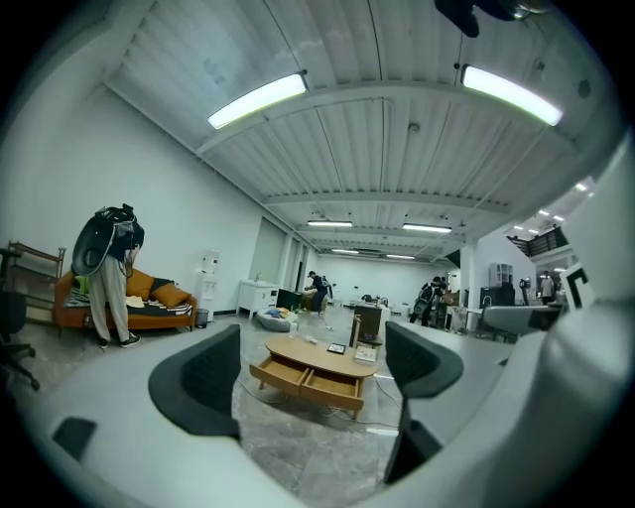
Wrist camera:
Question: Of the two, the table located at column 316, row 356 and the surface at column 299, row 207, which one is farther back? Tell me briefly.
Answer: The surface at column 299, row 207 is the more distant one.

